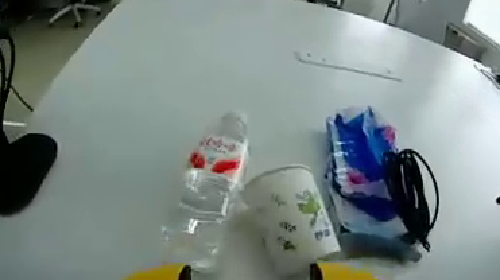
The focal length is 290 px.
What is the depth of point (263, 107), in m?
0.411
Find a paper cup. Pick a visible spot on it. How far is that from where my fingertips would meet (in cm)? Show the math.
Where the fingertips would meet: pixel (245, 251), depth ≈ 12.4 cm
Paper cup: pixel (286, 203), depth ≈ 21.4 cm
Forward = object depth − fingertip depth = 21.4 − 12.4 = 9.0 cm
Right of the fingertips ≈ 3.0 cm
Down from the fingertips ≈ -0.3 cm
Straight-line distance = √(forward² + right² + down²) = √(9.0² + 3.0² + (-0.3)²) = 9.5 cm
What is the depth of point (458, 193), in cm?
35.7
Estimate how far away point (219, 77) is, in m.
0.447
